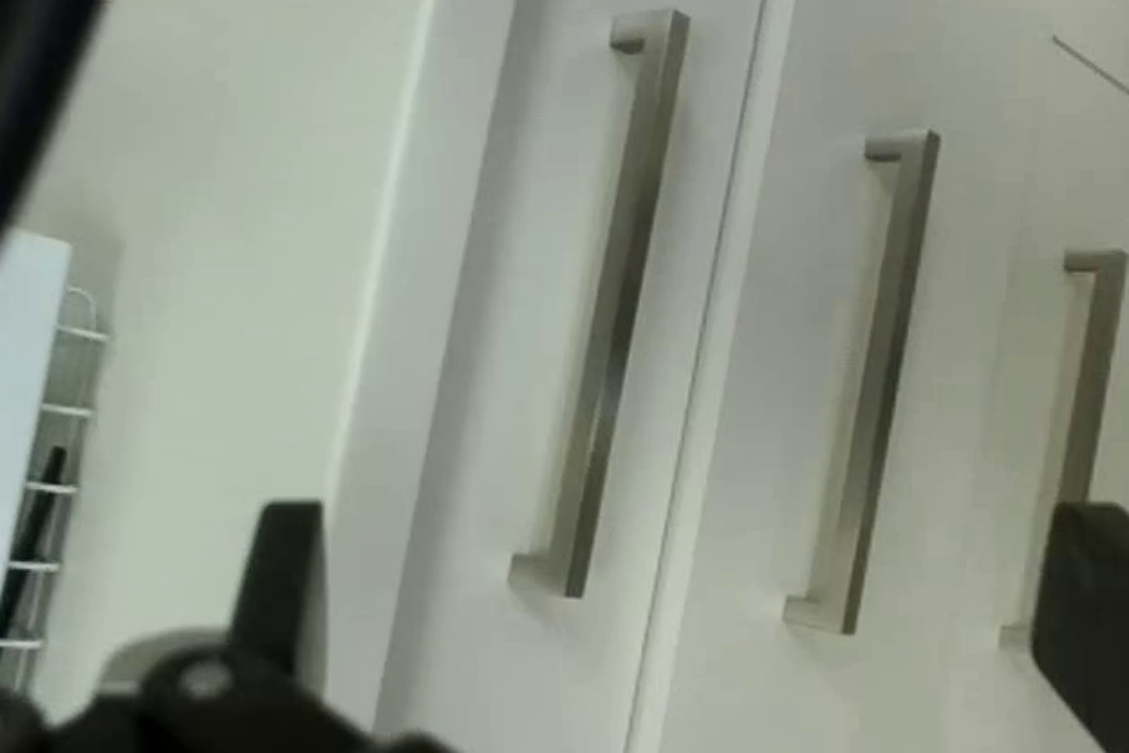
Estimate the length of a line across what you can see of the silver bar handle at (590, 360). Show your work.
Real size ≈ 23.9 cm
Edges: (549, 588), (654, 10)
Size in pixels = √((654 − 549)² + (588 − 10)²) = 587 px
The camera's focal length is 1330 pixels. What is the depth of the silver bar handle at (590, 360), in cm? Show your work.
Distance from the camera = focal length × real size ÷ size in pixels = 1330 × 23.9 ÷ 587 = 54.2 cm
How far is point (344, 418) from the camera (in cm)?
46.1
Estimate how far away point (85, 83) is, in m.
0.70
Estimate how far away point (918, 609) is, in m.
0.70
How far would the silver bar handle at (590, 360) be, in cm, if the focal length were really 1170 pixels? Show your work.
Distance from the camera = focal length × real size ÷ size in pixels = 1170 × 23.9 ÷ 587 = 47.6 cm
